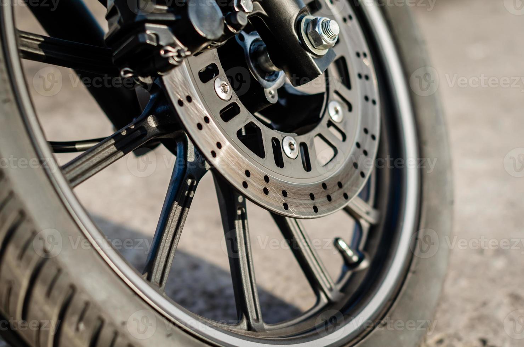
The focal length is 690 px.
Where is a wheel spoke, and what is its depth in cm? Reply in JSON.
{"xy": [239, 254], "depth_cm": 78.8}
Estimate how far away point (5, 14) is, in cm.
63.0
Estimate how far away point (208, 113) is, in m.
0.719
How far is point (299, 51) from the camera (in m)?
0.775
